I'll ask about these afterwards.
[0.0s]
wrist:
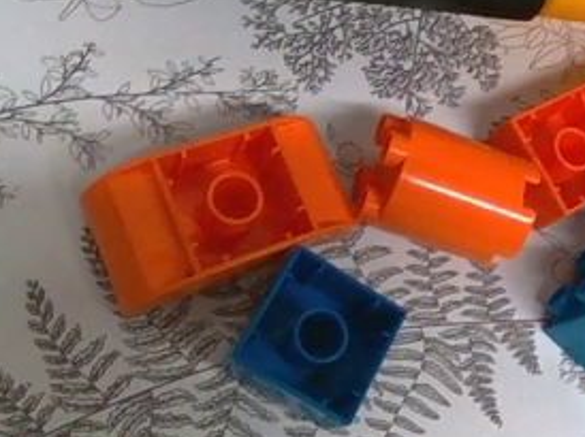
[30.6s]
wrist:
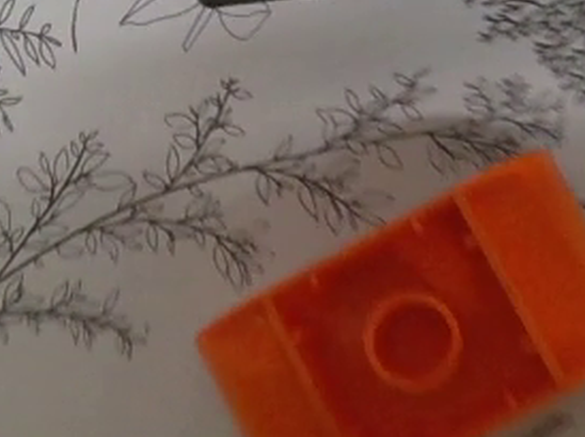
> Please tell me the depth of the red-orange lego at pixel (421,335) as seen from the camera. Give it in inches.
4.5
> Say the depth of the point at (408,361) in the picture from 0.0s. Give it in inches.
8.8
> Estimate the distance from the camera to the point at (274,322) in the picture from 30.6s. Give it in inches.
4.6
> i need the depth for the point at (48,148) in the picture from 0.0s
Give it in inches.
8.6
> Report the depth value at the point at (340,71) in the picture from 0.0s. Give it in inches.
9.6
